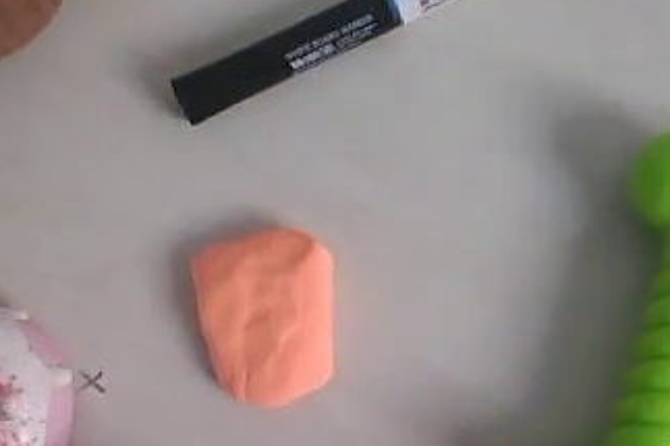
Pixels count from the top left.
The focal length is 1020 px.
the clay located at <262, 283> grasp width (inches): 1.6
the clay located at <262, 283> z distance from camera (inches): 12.4
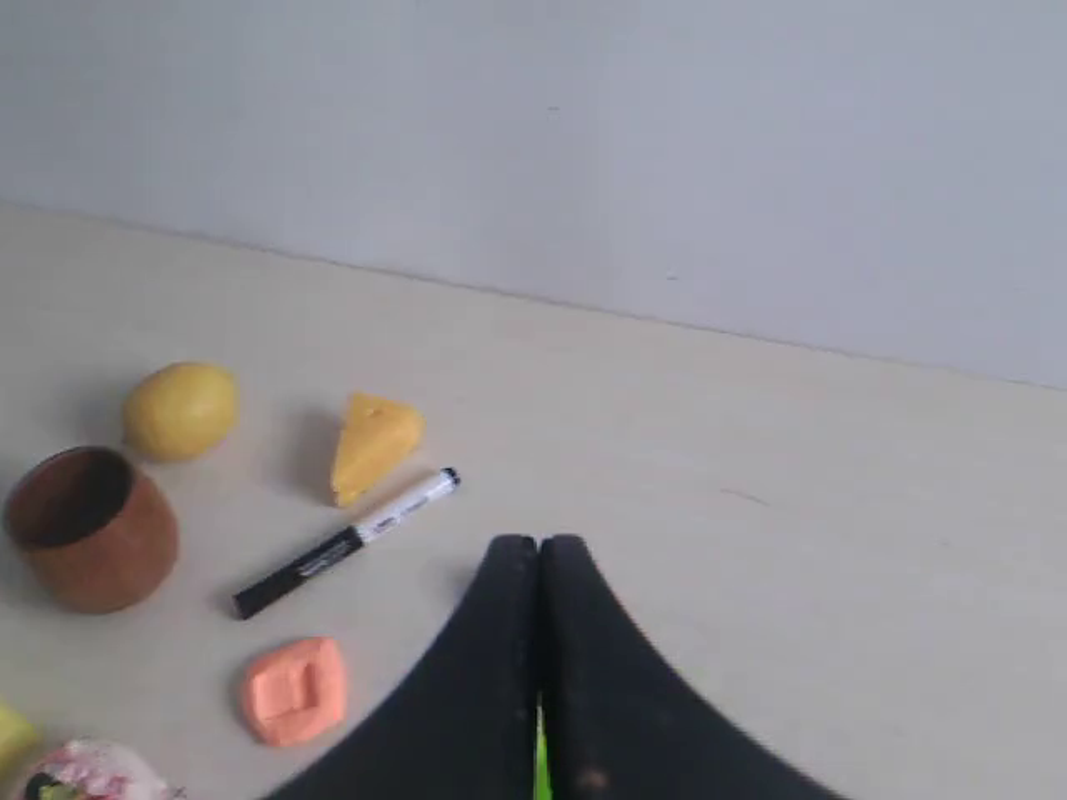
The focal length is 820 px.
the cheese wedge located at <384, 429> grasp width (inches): 1.6
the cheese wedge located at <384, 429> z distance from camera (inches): 20.6
